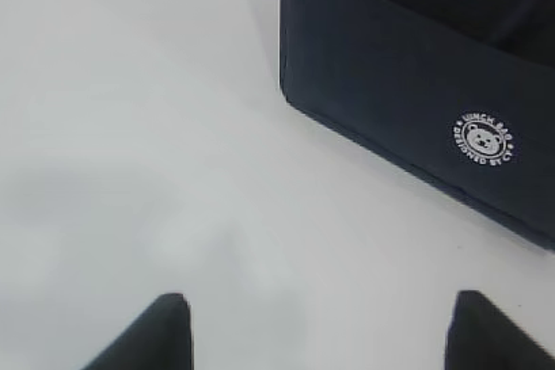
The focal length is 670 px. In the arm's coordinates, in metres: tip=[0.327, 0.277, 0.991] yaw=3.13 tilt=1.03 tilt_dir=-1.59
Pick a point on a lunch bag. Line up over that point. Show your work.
Lunch bag: at (509, 38)
Going straight down, the gripper lands: below the image
Error right in the image ≈ 0.090 m
Error up in the image ≈ 0.184 m
Image right, in the arm's axes = (cos(yaw), sin(yaw)) = (cos(3.13), sin(3.13)) = (-1.000, 0.012)
Image up, in the arm's axes = (-sin(yaw), cos(yaw)) = (-0.012, -1.000)
Move = error right * image right + error up * image up = 0.090 * (-1.000, 0.012) + 0.184 * (-0.012, -1.000) = (-0.092, -0.183) m
New position = tip + move = (0.327, 0.277) + (-0.092, -0.183) = (0.235, 0.094) m
Distance to move = sqrt((-0.092)^2 + (-0.183)^2) = 0.205 m
Lined up already (within 0.02 m)? 0.205 >= 0.02, so no
